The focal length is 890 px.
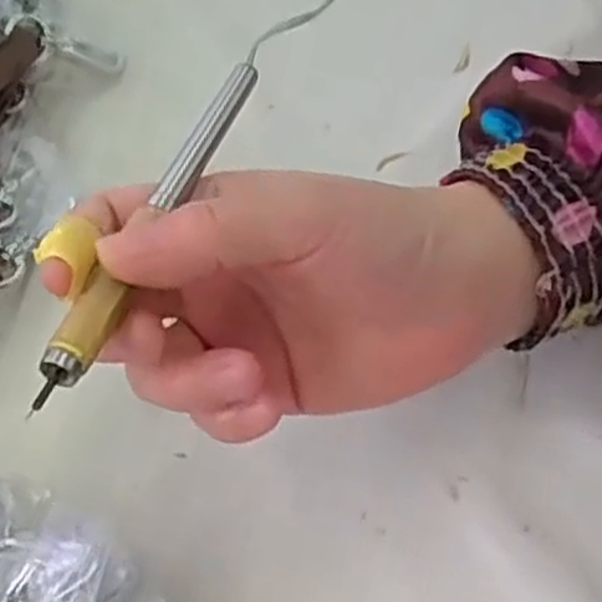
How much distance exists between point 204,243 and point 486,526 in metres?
0.140

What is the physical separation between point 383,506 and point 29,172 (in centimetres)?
19.4

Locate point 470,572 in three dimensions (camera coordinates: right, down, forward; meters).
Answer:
(0.052, 0.082, 0.291)

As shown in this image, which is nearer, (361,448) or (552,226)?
(552,226)

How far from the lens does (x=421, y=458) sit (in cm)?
31.3

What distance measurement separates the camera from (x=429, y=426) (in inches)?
12.57

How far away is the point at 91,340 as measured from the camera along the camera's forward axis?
21.5 centimetres

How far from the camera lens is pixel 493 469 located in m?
0.307

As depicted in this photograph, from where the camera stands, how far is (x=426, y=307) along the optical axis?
0.254 m

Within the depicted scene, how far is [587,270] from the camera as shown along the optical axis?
0.272 meters

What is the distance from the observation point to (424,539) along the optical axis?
29.8 centimetres

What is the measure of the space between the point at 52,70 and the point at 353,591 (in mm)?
256

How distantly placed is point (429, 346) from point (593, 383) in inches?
3.38

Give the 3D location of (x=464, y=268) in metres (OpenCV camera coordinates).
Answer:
(0.046, -0.010, 0.255)

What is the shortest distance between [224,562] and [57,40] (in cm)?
23.7

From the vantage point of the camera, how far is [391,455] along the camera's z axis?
31.5 centimetres

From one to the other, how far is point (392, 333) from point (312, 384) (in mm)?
30

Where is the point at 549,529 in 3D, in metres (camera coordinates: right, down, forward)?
(0.077, 0.069, 0.293)

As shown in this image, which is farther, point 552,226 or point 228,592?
point 228,592

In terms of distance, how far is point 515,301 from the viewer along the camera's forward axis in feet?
0.892
